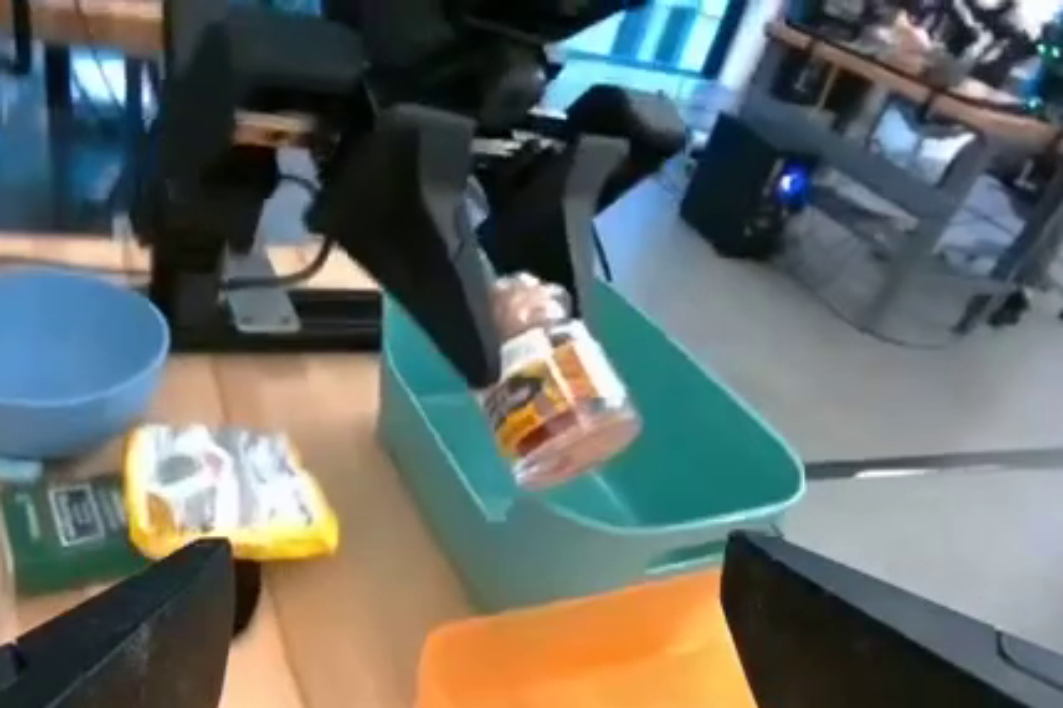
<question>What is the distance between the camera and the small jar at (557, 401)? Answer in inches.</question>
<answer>9.3in</answer>
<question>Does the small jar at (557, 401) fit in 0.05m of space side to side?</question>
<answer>yes</answer>
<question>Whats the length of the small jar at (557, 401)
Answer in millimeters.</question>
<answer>64mm</answer>
